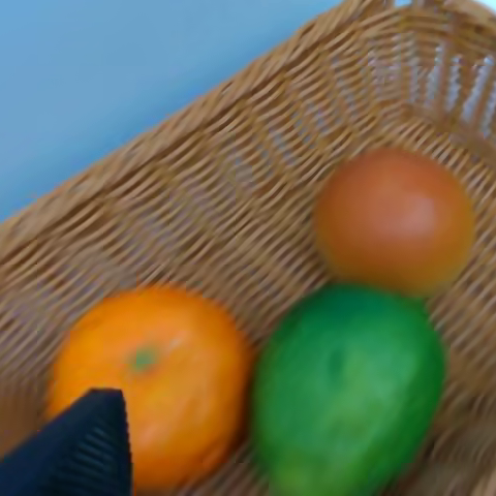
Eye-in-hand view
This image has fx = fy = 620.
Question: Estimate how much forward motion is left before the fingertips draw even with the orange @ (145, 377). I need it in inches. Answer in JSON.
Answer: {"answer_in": 3.0}

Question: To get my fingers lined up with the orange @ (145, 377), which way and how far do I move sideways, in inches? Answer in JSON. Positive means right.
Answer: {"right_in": -2.3}

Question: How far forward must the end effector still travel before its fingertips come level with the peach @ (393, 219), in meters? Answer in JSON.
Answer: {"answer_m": 0.132}

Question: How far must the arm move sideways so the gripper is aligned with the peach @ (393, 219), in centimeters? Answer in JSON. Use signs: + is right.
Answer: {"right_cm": 3.2}

